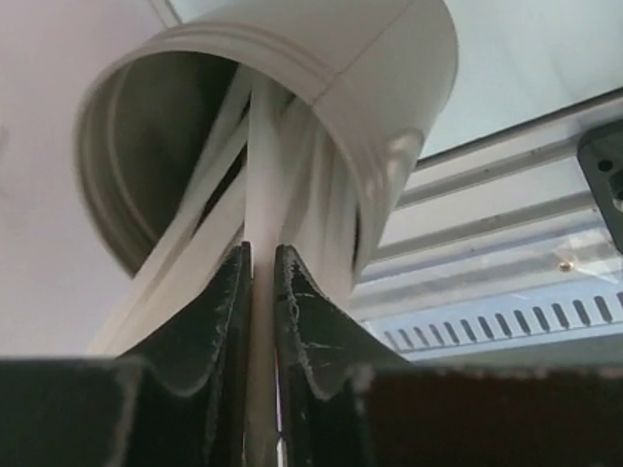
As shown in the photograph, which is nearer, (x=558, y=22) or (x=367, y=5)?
(x=367, y=5)

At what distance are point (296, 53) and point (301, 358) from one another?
0.323 ft

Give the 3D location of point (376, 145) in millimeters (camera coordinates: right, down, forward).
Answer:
(18, -25, 165)

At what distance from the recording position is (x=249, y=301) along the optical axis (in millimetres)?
114

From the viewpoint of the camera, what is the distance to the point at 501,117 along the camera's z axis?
0.285 metres

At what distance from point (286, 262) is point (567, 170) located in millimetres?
208

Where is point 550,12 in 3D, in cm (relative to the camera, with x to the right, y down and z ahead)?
(10.4, -9.7, 25.2)

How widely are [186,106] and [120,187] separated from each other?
0.165 feet

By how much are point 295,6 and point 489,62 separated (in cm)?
12.9

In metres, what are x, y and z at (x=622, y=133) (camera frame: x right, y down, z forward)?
(0.141, -0.046, 0.267)

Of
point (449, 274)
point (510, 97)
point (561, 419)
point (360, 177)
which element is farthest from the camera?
point (449, 274)

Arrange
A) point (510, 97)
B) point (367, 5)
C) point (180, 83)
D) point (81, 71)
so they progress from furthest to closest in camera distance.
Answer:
1. point (81, 71)
2. point (510, 97)
3. point (180, 83)
4. point (367, 5)

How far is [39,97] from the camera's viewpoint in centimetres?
28.5

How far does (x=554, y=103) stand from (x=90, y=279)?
243 millimetres

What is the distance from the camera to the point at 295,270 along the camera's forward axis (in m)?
0.125

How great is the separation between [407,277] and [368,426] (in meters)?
0.328

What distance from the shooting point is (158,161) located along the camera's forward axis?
229mm

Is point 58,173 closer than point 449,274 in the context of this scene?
Yes

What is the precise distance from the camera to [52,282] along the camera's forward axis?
0.273 m

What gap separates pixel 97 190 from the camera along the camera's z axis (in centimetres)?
20.2

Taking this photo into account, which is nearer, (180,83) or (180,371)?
(180,371)

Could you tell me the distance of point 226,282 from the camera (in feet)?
0.386

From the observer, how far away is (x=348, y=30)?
181 millimetres
